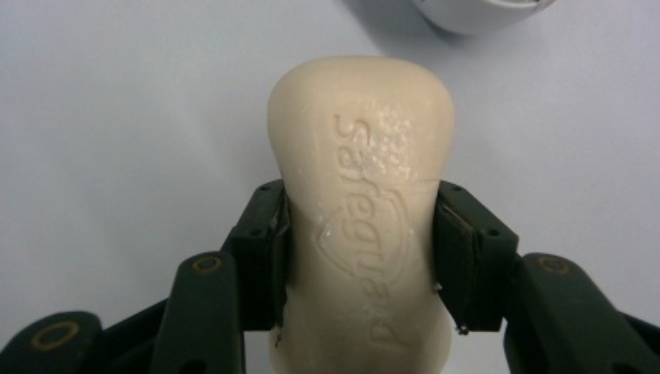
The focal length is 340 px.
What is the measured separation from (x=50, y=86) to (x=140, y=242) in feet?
0.291

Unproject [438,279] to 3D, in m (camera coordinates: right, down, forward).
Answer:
(0.029, 0.024, 0.089)

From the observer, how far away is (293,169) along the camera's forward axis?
3.39 inches

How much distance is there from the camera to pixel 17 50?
165 millimetres

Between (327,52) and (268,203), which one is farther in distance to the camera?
(327,52)

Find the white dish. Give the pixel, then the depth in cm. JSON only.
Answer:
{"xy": [475, 14], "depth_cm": 14.8}

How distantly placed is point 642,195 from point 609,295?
0.194 feet

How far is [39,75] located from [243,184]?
113 mm

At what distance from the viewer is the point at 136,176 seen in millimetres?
166

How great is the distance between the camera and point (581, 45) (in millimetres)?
193

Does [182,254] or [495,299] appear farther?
[182,254]

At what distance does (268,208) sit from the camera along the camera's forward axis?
0.281ft

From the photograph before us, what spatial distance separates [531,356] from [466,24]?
147 mm

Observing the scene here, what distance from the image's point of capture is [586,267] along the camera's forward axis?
0.183m

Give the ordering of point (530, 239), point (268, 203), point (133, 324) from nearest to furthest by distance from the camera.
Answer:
point (133, 324), point (268, 203), point (530, 239)

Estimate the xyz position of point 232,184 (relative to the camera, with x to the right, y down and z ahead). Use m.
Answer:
(-0.048, -0.002, 0.170)

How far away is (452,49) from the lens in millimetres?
185

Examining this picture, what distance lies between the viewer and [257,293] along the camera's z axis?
0.075 metres
